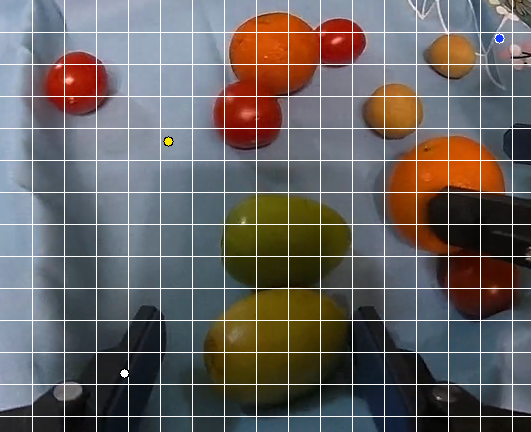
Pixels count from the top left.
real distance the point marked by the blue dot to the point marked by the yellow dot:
20.2 cm.
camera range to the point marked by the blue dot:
19.1 cm.
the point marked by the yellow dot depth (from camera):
17.0 cm.
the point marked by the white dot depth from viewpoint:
8.2 cm.
